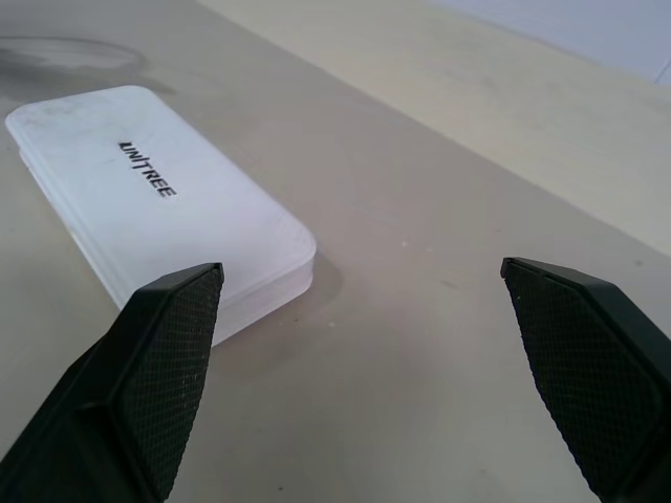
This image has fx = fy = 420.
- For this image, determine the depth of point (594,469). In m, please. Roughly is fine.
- Close to 0.07 meters.
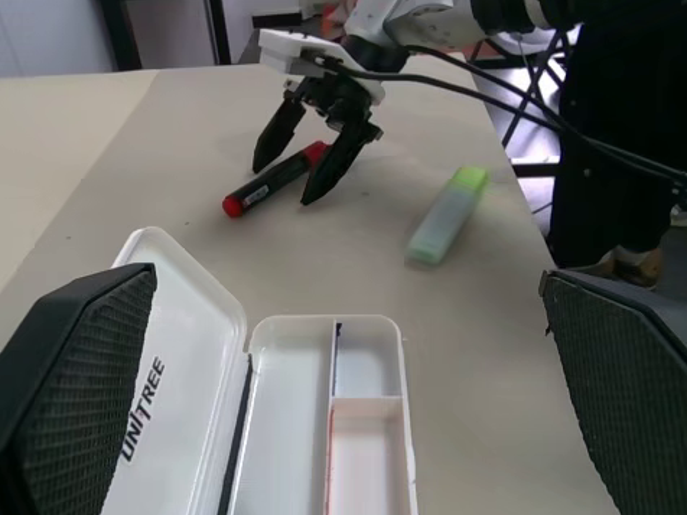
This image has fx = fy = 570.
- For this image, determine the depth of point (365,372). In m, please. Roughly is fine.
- Close to 0.31 meters.
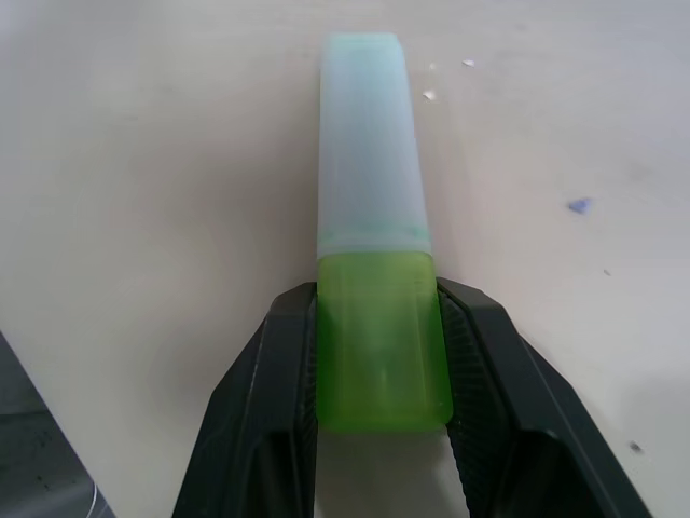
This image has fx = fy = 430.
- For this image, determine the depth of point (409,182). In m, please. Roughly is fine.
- Close to 0.10 meters.
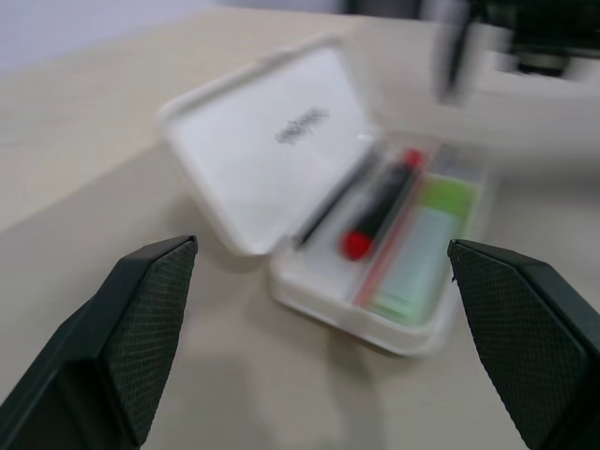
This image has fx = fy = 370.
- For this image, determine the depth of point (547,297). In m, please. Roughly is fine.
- Close to 0.07 meters.
